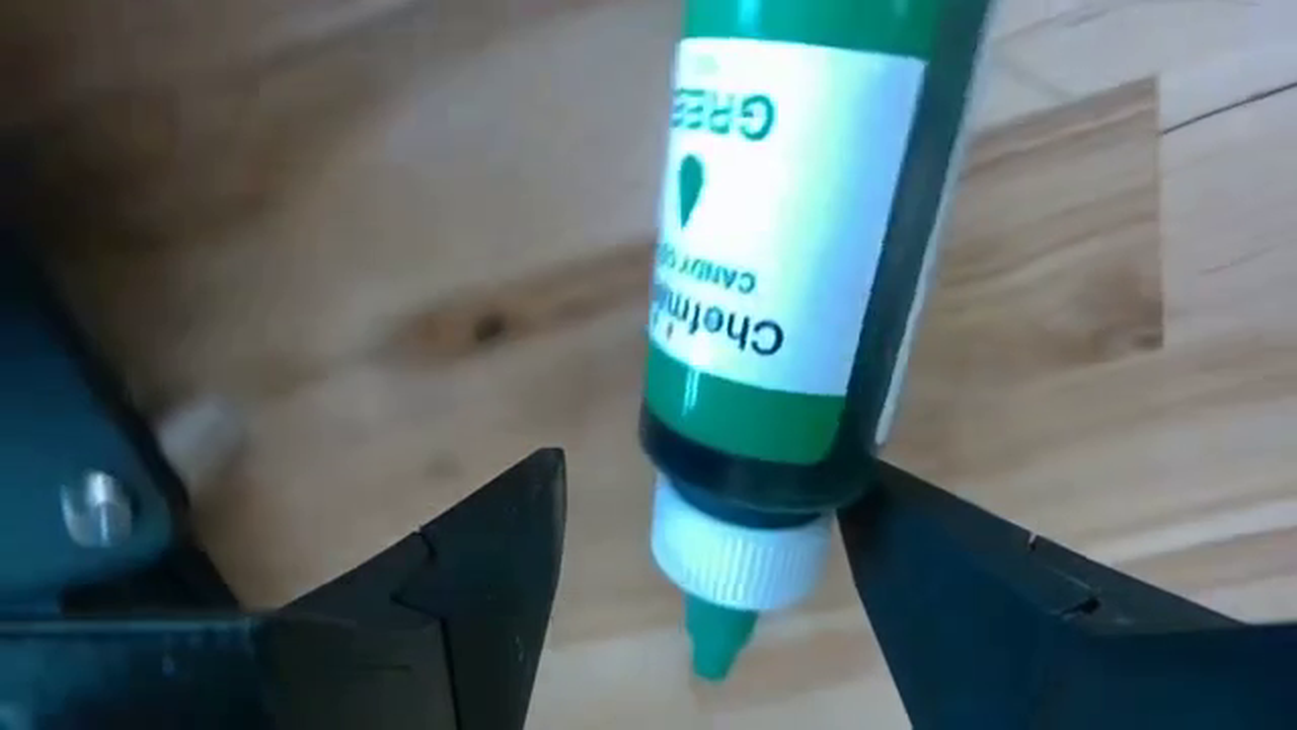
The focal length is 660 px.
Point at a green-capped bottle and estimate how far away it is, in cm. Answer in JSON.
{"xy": [821, 82], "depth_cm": 6.5}
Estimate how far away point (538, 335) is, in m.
0.11
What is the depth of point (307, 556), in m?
0.12
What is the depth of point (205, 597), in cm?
12.6
